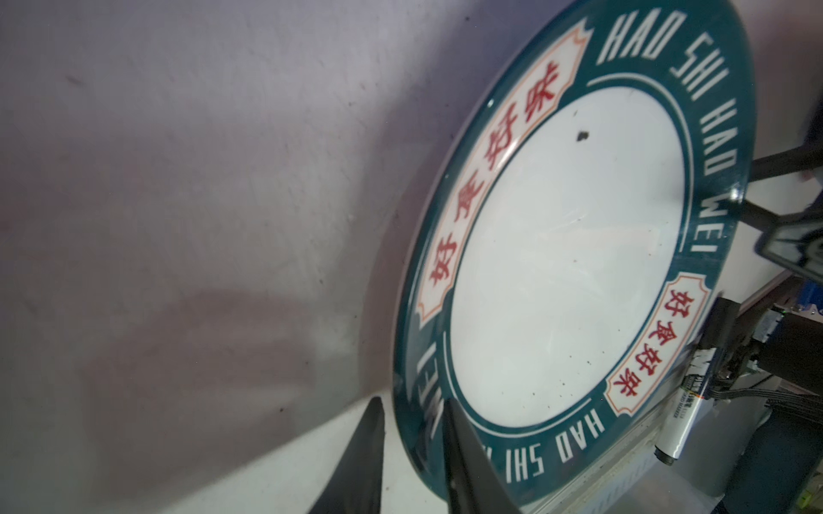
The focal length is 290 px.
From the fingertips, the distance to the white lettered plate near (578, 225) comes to 3.7 inches.
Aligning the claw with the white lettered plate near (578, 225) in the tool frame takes 2.7 inches right and 1.7 inches up.
